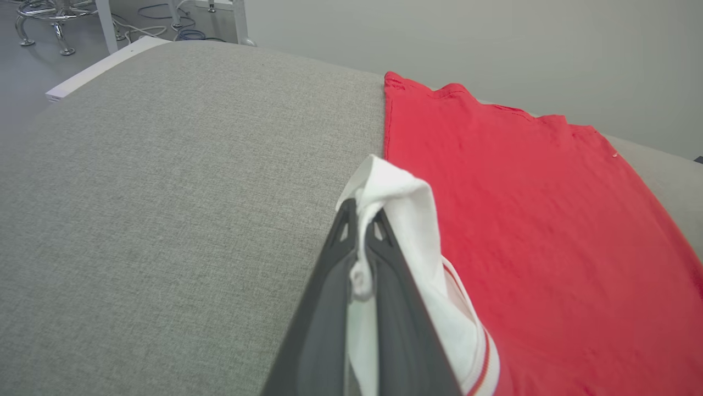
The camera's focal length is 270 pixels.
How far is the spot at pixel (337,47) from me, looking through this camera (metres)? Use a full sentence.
The spot at pixel (337,47) appears at a camera distance of 0.618 metres.

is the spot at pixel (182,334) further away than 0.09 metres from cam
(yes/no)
yes

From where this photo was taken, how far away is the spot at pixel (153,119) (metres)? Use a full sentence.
The spot at pixel (153,119) has a depth from the camera of 0.259 metres.

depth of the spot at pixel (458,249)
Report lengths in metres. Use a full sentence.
The spot at pixel (458,249) has a depth from the camera of 0.211 metres.

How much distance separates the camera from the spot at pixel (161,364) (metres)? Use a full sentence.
The camera is separated from the spot at pixel (161,364) by 0.145 metres.

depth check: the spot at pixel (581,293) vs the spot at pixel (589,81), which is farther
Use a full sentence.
As for the spot at pixel (581,293) and the spot at pixel (589,81), the farther away is the spot at pixel (589,81).

